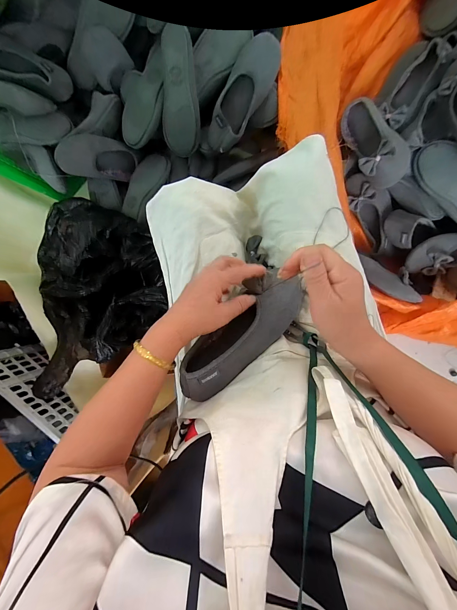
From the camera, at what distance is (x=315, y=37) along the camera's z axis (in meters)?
0.65

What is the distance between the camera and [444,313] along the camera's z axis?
0.61 meters

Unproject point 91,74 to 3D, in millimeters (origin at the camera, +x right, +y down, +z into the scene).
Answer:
(-345, -582, 662)

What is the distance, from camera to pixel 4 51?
0.60m

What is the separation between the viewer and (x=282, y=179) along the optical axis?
400mm

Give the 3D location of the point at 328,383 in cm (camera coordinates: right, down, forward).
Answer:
(10.2, 8.0, 26.7)

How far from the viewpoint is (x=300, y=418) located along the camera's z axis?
9.57 inches

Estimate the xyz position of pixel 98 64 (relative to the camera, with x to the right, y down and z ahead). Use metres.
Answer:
(-0.320, -0.593, 0.646)

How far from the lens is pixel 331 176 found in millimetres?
434

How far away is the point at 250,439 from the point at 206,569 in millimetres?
85

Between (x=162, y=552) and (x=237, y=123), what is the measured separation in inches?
31.33

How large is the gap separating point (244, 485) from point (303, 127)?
0.73 meters

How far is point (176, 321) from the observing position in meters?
0.32

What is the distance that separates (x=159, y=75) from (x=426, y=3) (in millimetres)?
757

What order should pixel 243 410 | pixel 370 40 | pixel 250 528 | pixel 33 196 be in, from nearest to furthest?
pixel 250 528
pixel 243 410
pixel 370 40
pixel 33 196

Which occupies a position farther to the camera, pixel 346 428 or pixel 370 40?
pixel 370 40

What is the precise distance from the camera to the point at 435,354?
2.622 feet

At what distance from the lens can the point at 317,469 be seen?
0.20 m

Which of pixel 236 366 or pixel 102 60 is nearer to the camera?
pixel 236 366

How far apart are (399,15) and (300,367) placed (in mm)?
994

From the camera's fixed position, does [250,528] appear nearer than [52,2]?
Yes

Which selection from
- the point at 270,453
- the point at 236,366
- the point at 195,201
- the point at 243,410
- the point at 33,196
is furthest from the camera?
the point at 33,196

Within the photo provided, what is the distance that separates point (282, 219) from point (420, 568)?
39.3 centimetres
